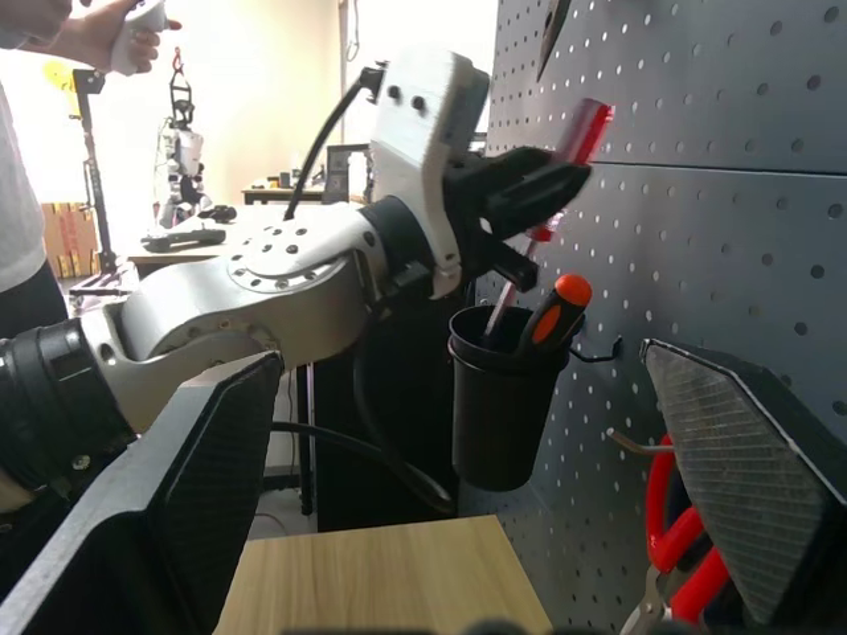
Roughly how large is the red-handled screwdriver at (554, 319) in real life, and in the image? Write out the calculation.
True span ≈ 5.6 cm
Edge pixels: (529, 355), (583, 279)
Apparent span = √((583 − 529)² + (355 − 279)²) = 93 px
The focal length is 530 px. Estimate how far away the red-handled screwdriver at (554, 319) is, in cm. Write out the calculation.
Distance = focal length × true span ÷ apparent span = 530 × 5.6 ÷ 93 = 31.9 cm
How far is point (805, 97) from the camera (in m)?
0.210
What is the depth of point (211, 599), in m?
0.071
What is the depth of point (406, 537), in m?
0.539
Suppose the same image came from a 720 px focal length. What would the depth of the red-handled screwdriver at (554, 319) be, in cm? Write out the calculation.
Distance = focal length × true span ÷ apparent span = 720 × 5.6 ÷ 93 = 43.4 cm
